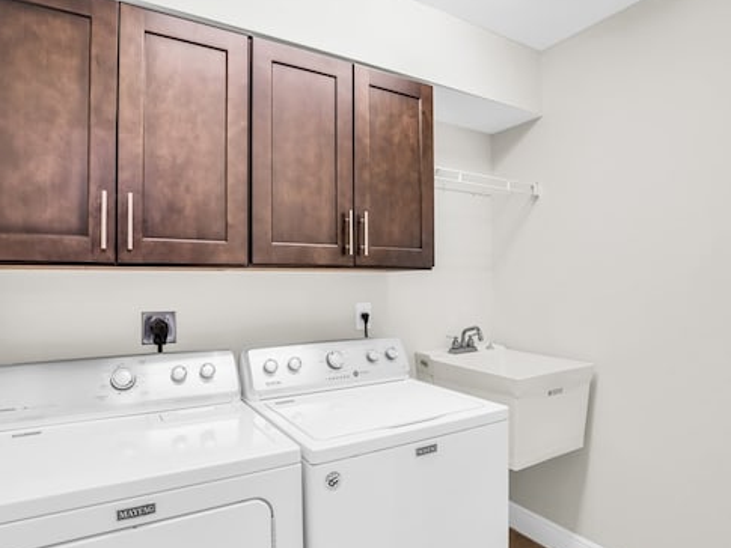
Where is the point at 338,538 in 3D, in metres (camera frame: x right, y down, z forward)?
(-0.07, 0.70, 1.19)

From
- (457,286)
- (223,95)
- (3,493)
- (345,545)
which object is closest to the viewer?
(3,493)

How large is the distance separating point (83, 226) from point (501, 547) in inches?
64.5

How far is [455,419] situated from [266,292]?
941mm

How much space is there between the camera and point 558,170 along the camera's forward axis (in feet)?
7.70

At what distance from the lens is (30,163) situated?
121cm

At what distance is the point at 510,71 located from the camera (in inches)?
91.1

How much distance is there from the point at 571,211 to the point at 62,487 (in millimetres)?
2256

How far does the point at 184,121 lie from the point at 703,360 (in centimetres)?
207

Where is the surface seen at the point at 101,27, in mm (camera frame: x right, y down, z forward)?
(-748, -697, 1312)

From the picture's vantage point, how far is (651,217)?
1.96 metres

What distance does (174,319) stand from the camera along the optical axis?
1.72 m

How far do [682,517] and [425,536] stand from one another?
122 cm

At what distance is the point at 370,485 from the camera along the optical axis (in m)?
1.24

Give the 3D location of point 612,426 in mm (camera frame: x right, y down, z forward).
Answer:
(1134, 704, 2095)

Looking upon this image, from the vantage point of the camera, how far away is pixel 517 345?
2542 mm

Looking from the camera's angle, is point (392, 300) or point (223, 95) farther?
point (392, 300)

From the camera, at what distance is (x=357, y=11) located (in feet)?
6.02

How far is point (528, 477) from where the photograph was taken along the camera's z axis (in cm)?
247

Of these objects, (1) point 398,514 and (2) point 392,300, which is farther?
(2) point 392,300

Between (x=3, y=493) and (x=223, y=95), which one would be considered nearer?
(x=3, y=493)

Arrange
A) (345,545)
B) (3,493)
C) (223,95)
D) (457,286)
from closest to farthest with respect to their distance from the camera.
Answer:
1. (3,493)
2. (345,545)
3. (223,95)
4. (457,286)

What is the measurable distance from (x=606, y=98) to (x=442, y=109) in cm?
75
